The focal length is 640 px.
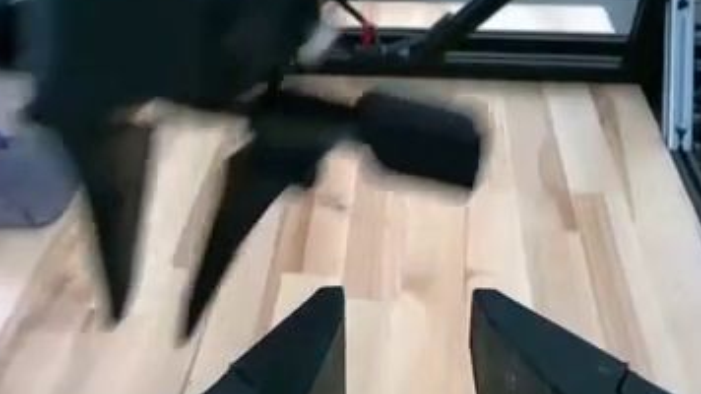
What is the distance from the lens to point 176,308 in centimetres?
44.4

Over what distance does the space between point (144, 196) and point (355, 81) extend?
0.46 meters

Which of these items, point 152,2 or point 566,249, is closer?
point 152,2

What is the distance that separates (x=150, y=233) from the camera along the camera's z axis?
0.50m

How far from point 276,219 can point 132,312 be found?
130 millimetres

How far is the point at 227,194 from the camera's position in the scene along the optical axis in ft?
0.66

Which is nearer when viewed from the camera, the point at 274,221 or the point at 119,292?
the point at 119,292

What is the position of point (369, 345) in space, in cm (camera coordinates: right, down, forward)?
(1.2, 9.7, 41.7)

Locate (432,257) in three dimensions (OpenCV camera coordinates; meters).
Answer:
(0.061, 0.045, 0.475)

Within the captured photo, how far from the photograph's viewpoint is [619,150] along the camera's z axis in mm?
565

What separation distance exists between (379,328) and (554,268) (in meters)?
0.14

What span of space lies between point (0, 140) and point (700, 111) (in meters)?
0.68

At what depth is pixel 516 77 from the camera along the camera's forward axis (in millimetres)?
653

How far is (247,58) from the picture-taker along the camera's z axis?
0.457 ft

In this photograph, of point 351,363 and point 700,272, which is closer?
point 351,363

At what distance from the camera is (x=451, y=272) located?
463 mm

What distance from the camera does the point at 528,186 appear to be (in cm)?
53.3

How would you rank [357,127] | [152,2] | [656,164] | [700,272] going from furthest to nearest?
[656,164] → [700,272] → [357,127] → [152,2]

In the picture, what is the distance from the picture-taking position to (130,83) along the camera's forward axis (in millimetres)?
145

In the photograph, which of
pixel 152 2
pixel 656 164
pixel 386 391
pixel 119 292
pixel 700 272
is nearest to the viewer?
pixel 152 2

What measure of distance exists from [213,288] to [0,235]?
0.37 meters

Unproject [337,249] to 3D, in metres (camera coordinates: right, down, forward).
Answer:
(-0.010, 0.040, 0.483)

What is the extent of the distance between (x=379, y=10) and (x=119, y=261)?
61.0 centimetres
